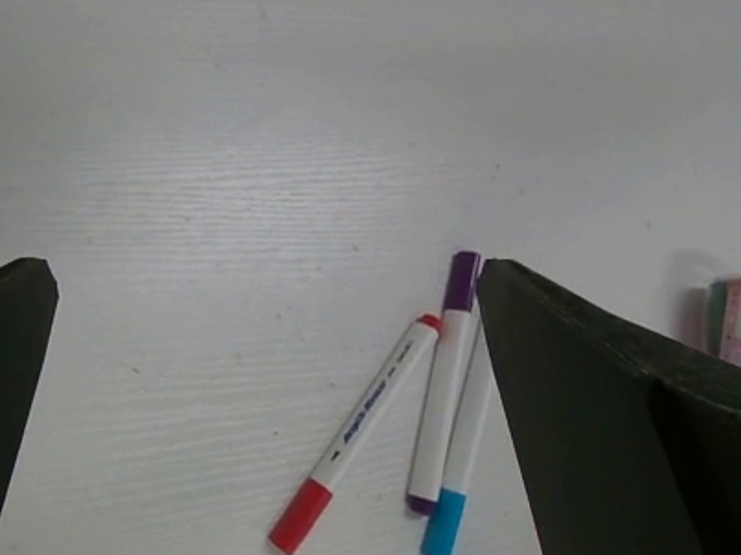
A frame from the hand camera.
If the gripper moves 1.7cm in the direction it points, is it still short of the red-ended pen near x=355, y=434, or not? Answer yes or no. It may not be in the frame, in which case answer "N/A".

Yes.

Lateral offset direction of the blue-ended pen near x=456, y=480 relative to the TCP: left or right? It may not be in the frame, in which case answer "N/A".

Right.

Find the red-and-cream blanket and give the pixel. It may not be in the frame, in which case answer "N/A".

N/A

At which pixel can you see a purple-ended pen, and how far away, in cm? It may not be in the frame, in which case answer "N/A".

x=444, y=379, 33.8cm

